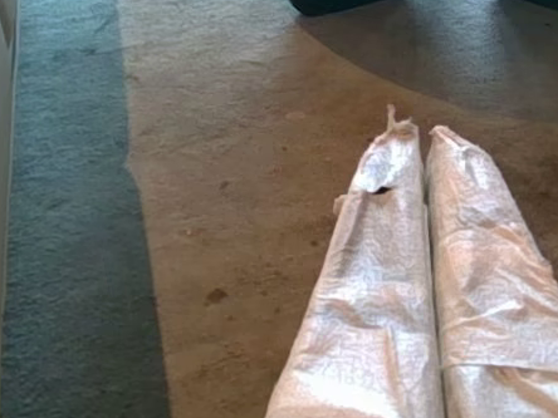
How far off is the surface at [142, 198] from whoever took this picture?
Depth: 42.5 inches.
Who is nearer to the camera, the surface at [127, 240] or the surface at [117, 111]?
Looks like the surface at [127, 240].
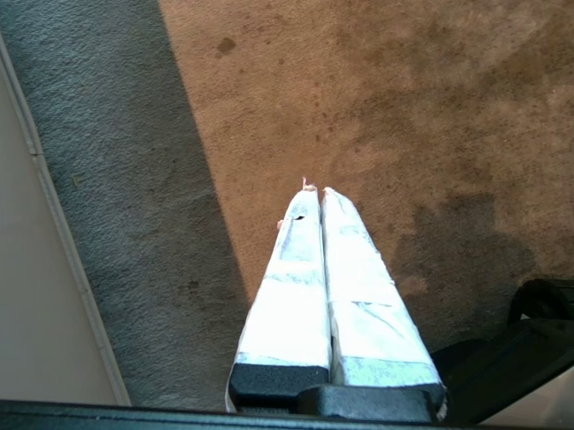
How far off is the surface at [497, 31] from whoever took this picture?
Depth: 19.6 inches.
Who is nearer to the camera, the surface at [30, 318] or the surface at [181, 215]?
Looks like the surface at [30, 318].
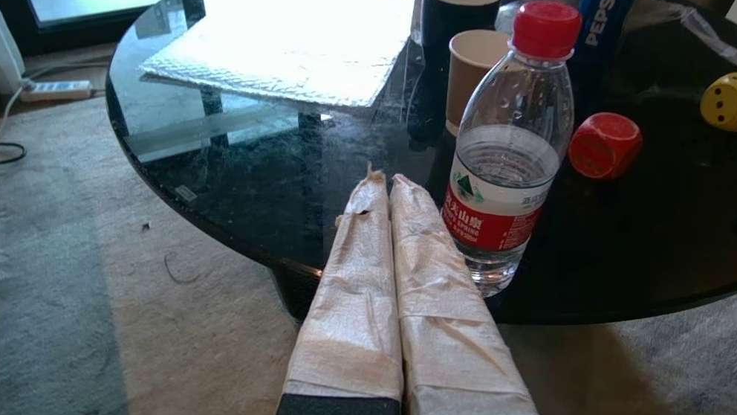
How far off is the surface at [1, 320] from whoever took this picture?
Depth: 31.5 inches.
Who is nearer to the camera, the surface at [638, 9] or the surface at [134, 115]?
Looks like the surface at [134, 115].
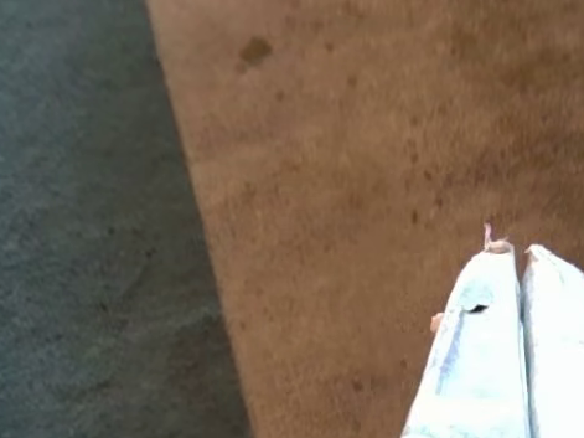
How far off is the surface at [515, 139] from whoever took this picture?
Depth: 22.5 inches.
